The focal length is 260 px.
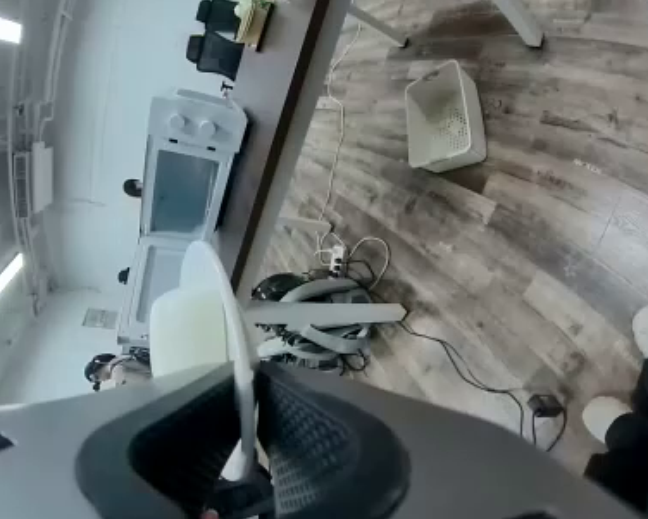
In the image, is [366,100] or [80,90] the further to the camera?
[80,90]

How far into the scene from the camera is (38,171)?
2028mm

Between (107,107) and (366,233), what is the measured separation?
376.3 centimetres

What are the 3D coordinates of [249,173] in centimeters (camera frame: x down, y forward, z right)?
(-20.1, 56.5, -16.9)

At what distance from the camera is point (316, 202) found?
178.3 centimetres

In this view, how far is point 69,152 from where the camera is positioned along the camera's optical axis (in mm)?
2419

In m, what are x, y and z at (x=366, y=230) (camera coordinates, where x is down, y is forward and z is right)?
(-0.150, 1.373, 0.221)

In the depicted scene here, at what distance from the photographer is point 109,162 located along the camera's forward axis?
2.800 metres

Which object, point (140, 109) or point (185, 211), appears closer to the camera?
point (185, 211)

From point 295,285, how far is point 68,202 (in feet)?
13.333

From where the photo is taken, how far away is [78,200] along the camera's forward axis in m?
2.824

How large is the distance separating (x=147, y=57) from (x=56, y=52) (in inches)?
47.70

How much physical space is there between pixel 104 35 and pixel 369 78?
11.498 feet

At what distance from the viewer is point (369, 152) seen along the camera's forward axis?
1379 millimetres

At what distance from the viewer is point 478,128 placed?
32.08 inches

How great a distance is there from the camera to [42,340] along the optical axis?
2465 millimetres

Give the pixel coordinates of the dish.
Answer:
[200, 321]

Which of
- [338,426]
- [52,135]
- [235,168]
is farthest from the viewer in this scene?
[52,135]
